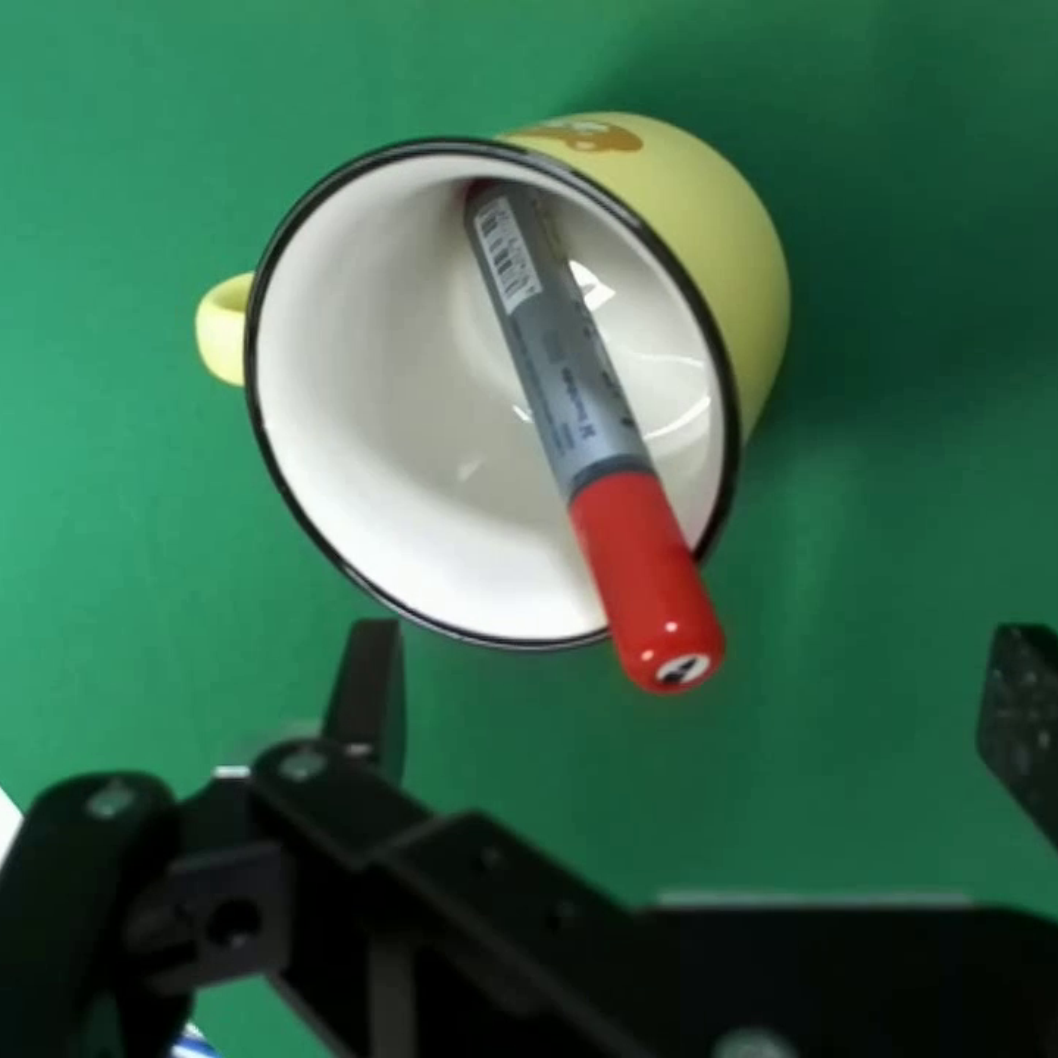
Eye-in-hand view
Suppose a straight sweep across the picture passes the cup and then the red cap located at x=664, y=629. Does it end on the right or left side?
A: right B: left
A
If the photo were rotated 180 degrees, which side of the red cap located at x=664, y=629 would the cup be on, right or left?
A: left B: right
B
